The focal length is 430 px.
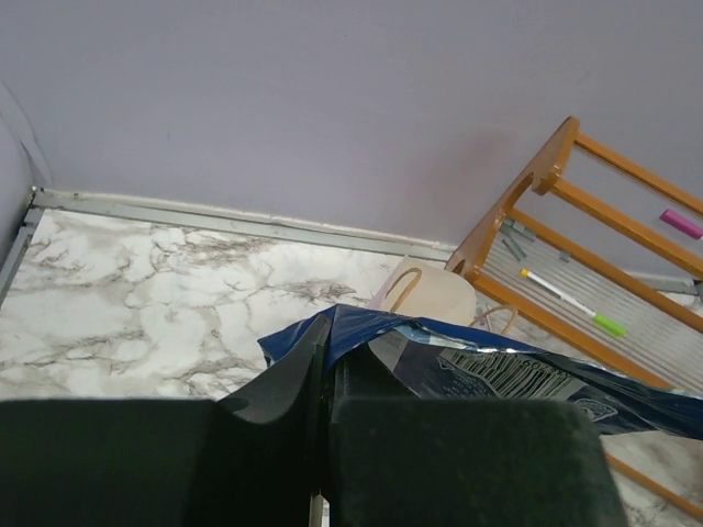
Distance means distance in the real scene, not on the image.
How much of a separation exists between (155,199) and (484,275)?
0.478 metres

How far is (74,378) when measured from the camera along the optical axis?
0.491 metres

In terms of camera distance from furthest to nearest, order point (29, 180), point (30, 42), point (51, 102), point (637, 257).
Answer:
1. point (637, 257)
2. point (29, 180)
3. point (51, 102)
4. point (30, 42)

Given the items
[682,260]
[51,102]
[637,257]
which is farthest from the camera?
[637,257]

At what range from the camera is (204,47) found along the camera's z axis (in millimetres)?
430

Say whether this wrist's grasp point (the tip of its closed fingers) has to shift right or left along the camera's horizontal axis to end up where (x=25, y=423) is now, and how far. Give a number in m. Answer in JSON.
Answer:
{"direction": "left", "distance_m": 0.018}

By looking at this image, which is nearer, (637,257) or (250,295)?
(250,295)

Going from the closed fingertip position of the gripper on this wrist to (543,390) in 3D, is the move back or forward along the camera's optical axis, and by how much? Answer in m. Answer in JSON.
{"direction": "back", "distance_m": 0.020}

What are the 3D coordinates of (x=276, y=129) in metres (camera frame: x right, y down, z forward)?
(-0.096, -0.170, 0.521)

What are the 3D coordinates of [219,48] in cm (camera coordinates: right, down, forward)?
(-13.8, -22.3, 43.1)

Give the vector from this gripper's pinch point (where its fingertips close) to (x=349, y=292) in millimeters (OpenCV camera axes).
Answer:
(-1, 16, 481)

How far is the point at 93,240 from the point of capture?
57.6 cm

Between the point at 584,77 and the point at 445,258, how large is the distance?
0.333m

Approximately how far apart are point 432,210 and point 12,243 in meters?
0.582

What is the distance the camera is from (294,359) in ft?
0.325

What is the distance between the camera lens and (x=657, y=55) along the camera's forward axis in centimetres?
43.1

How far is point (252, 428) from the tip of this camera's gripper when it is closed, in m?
0.108

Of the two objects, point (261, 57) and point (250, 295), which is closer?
point (261, 57)

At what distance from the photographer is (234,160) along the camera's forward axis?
0.569 m

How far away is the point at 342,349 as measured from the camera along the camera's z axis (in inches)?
4.12

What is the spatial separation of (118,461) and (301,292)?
585mm

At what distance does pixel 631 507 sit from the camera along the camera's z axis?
574 mm

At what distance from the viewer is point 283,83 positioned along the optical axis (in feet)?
1.527

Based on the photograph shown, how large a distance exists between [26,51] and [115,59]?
8.8cm

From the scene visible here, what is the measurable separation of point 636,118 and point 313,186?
40.8cm

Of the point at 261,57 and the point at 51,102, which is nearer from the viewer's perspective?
the point at 261,57

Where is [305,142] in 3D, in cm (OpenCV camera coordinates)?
(-6.2, -15.9, 53.8)
